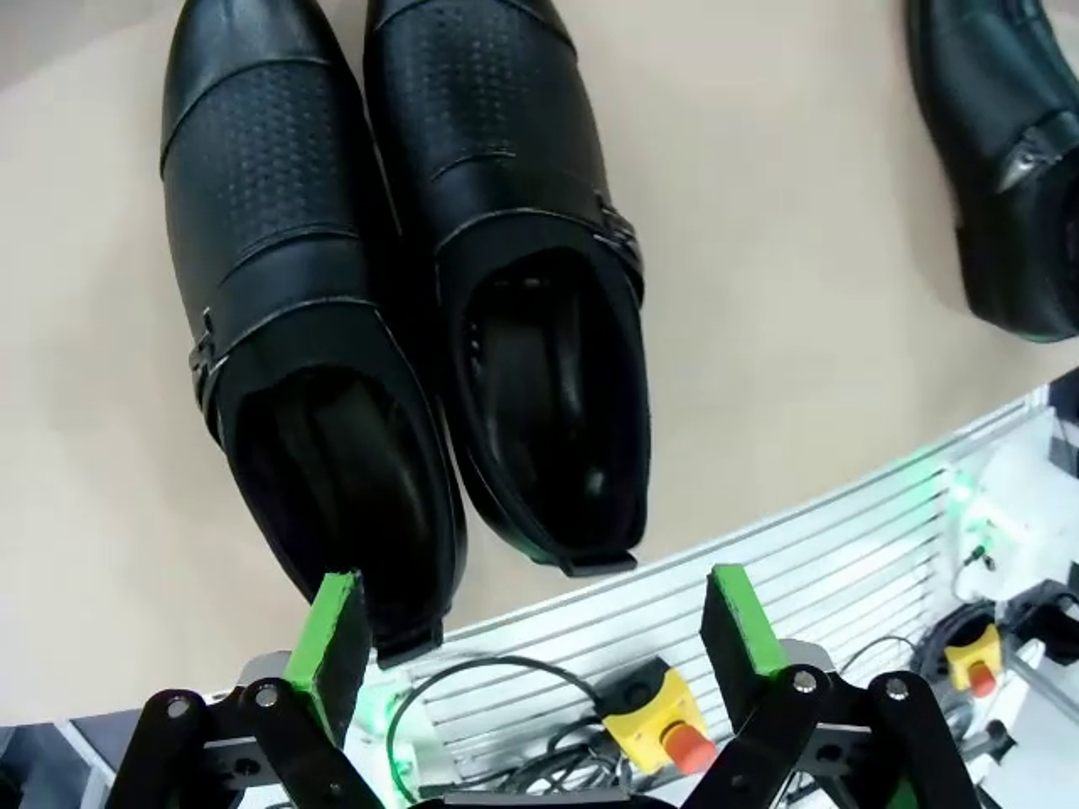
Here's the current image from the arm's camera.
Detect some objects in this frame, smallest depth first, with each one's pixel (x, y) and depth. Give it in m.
black leather shoe: [279, 219]; 0.161 m
black leather shoe: [486, 133]; 0.174 m
black leather shoe: [998, 98]; 0.244 m

